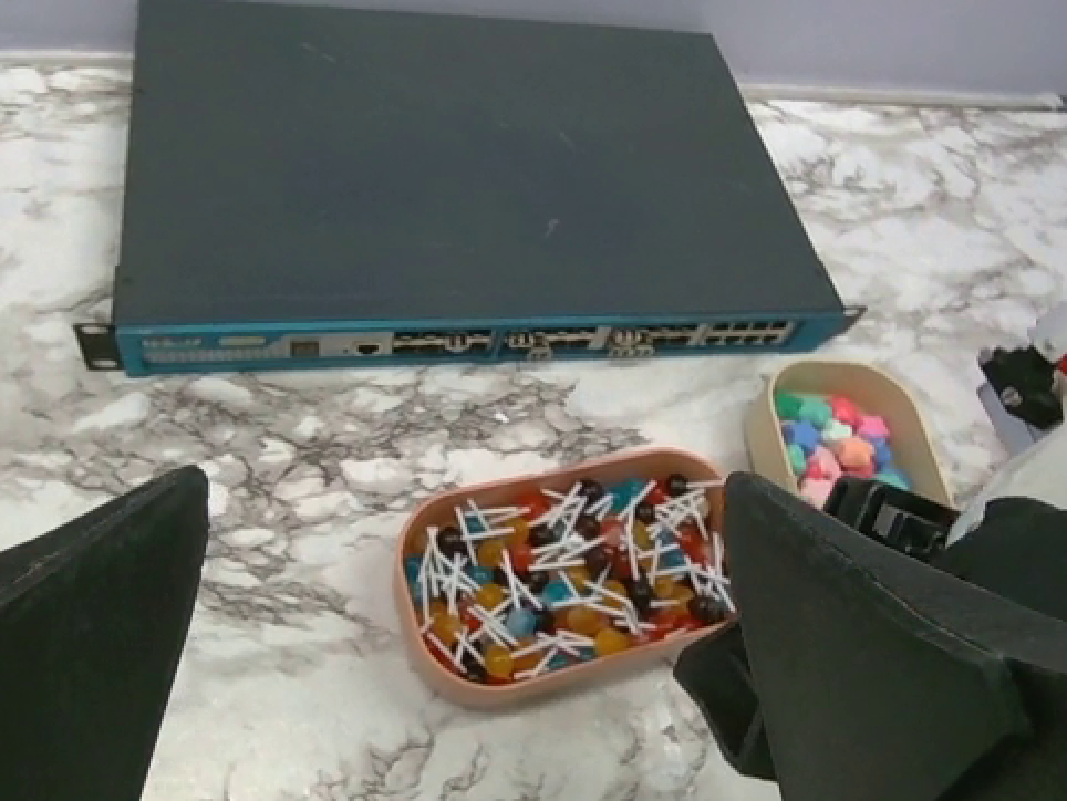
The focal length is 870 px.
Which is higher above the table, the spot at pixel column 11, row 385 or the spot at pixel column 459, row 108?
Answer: spot at pixel column 459, row 108
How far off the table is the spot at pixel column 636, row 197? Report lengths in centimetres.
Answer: 4.3
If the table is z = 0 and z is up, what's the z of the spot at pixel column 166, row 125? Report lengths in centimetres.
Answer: 4.3
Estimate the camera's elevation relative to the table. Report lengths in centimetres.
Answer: 43.5
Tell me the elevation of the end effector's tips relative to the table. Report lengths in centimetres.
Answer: 30.2
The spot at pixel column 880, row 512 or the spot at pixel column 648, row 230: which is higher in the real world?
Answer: spot at pixel column 880, row 512
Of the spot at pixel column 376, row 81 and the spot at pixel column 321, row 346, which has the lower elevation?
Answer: spot at pixel column 321, row 346
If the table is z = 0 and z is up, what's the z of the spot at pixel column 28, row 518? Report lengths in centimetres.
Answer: 0.0
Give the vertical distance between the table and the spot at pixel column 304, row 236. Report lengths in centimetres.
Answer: 4.3
